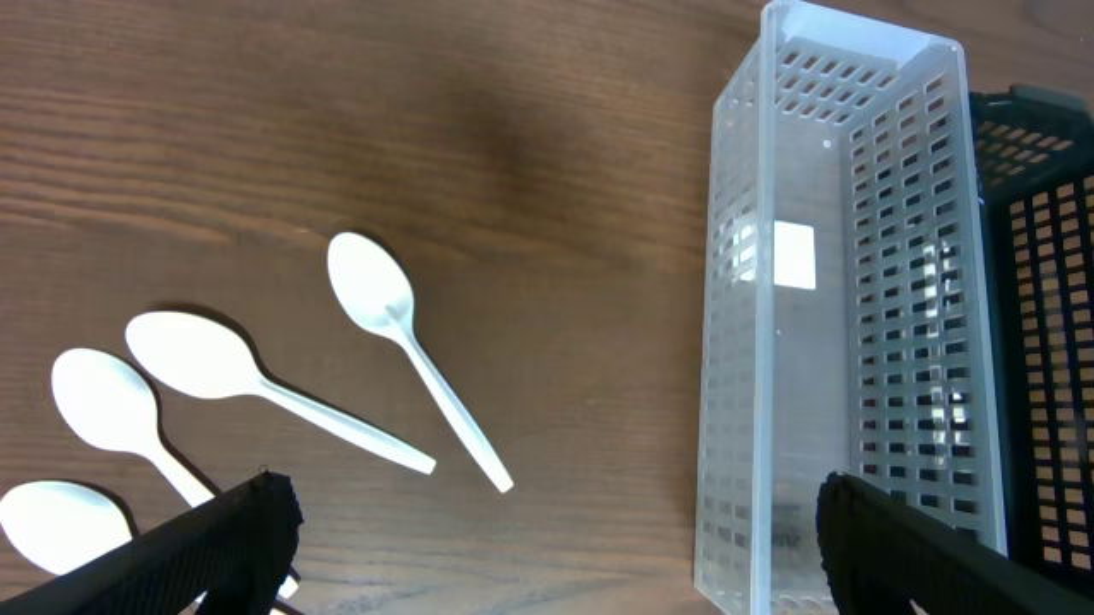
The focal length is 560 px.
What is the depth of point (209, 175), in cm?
31.5
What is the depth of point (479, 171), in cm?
34.8
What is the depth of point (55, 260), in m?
0.290
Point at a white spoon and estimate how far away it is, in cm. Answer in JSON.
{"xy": [370, 282], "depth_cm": 31.4}
